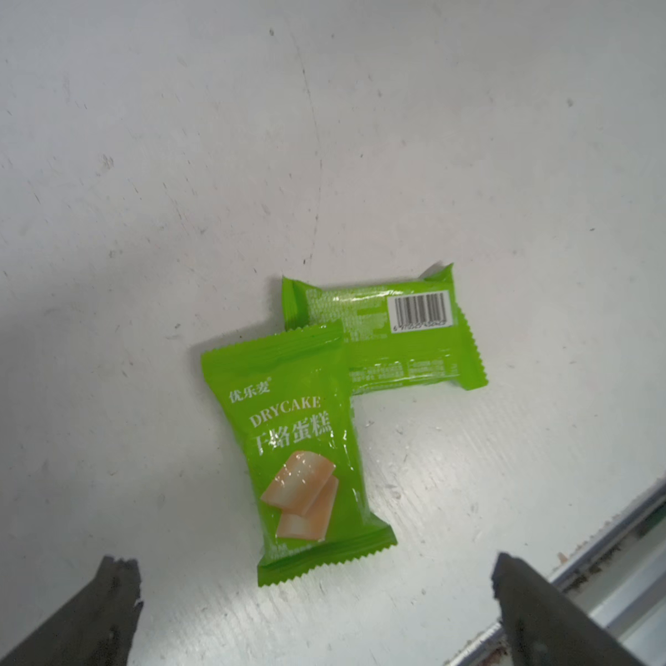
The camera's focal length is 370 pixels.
How much further along its pointing direction must the tool tip go to reach the level of the green cookie packet @ (278, 380)?
Answer: Estimated 6.7 centimeters.
Relative to the gripper, how far over to the left or right is the green cookie packet @ (278, 380)?
Answer: 0.6 centimeters to the left, roughly.
up or down, end-effector frame, gripper line to the green cookie packet @ (278, 380), how far
Answer: Move 1.2 centimeters up.
